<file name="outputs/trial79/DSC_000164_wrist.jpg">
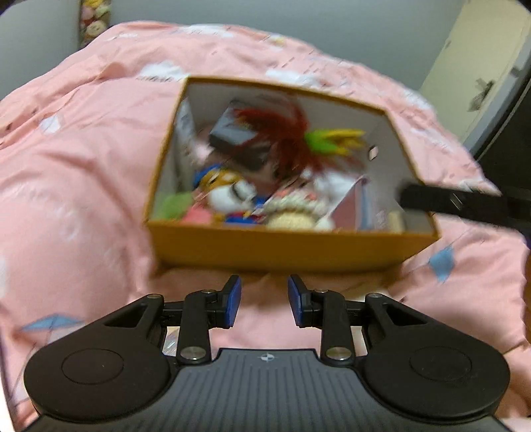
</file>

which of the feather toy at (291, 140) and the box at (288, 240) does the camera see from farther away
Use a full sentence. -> Looking at the feather toy at (291, 140) and the box at (288, 240), the one further back is the feather toy.
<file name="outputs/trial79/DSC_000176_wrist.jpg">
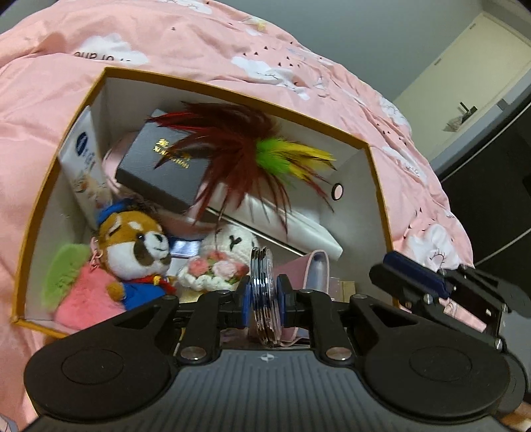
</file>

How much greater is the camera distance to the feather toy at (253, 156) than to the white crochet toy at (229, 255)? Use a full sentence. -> From the viewpoint, the feather toy at (253, 156) is farther than the white crochet toy at (229, 255) by approximately 3.2 centimetres.
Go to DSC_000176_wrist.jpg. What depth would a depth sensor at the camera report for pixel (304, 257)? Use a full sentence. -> From the look of it, pixel (304, 257) is 20.7 centimetres from the camera.
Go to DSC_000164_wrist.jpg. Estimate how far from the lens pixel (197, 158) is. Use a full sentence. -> From where the picture was taken, pixel (197, 158) is about 30.7 centimetres away.
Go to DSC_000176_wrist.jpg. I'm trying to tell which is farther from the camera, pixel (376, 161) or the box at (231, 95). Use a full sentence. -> Of the pair pixel (376, 161) and the box at (231, 95), the one farther out is pixel (376, 161).
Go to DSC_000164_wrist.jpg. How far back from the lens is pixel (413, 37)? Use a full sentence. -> The camera is separated from pixel (413, 37) by 158.9 centimetres.
